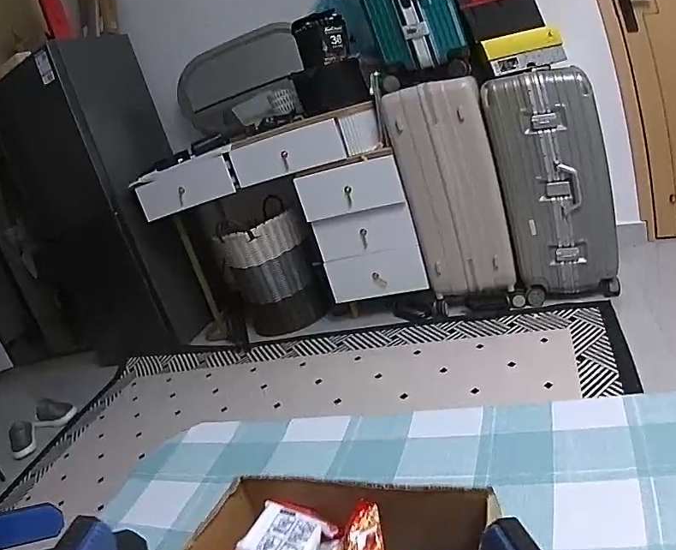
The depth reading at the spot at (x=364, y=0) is 1.62 m.
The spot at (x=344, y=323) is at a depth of 2.03 m.
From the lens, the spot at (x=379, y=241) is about 1.86 m away.
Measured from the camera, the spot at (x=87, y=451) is 1.65 m away.
